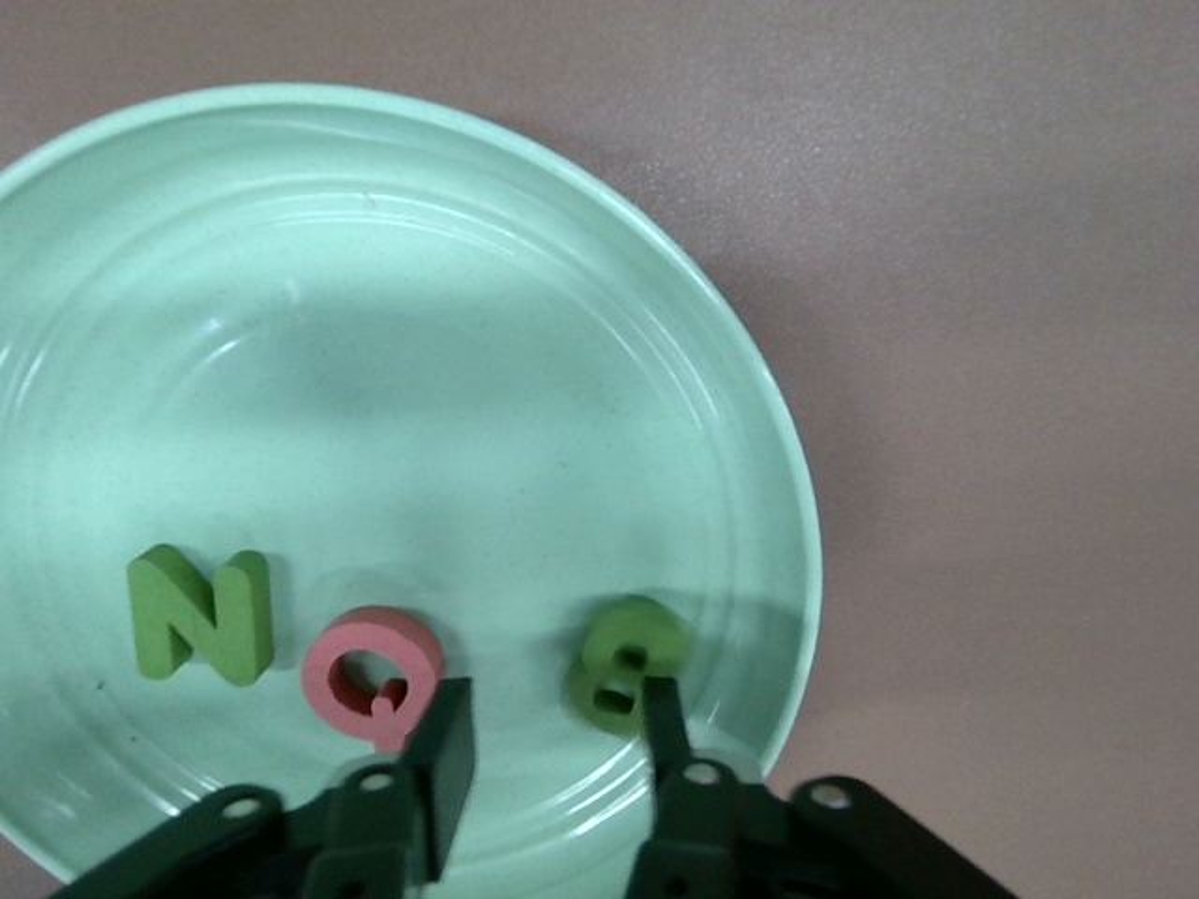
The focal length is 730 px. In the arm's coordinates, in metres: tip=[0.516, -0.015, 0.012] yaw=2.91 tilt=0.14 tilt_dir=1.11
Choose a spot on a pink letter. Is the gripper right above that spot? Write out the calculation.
Pink letter: pixel (384, 716)
Going straight down, the gripper lands at: (560, 685)
Offset right in the image ≈ -0.043 m
Offset up in the image ≈ -0.006 m
Image right, in the arm's axes = (cos(yaw), sin(yaw)) = (cos(2.91), sin(2.91)) = (-0.973, 0.230)
Image up, in the arm's axes = (-sin(yaw), cos(yaw)) = (-0.230, -0.973)
Move = offset right * image right + offset up * image up = -0.043 * (-0.973, 0.230) + (-0.006) * (-0.230, -0.973) = (0.043, -0.004) m
Target = tip + move = (0.516, -0.015) + (0.043, -0.004) = (0.559, -0.019) m
Length of the move = sqrt(0.043^2 + (-0.004)^2) = 0.043 m
Lined up (within 0.02 m)? 0.043 >= 0.02, so no
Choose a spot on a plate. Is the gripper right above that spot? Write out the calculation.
Plate: pixel (340, 332)
Going straight down, the gripper lands at: (560, 685)
Offset right in the image ≈ -0.045 m
Offset up in the image ≈ 0.085 m
Image right, in the arm's axes = (cos(yaw), sin(yaw)) = (cos(2.91), sin(2.91)) = (-0.973, 0.230)
Image up, in the arm's axes = (-sin(yaw), cos(yaw)) = (-0.230, -0.973)
Move = offset right * image right + offset up * image up = -0.045 * (-0.973, 0.230) + 0.085 * (-0.230, -0.973) = (0.024, -0.093) m
Target = tip + move = (0.516, -0.015) + (0.024, -0.093) = (0.540, -0.108) m
Length of the move = sqrt(0.024^2 + (-0.093)^2) = 0.096 m
Lined up (within 0.02 m)? 0.096 >= 0.02, so no
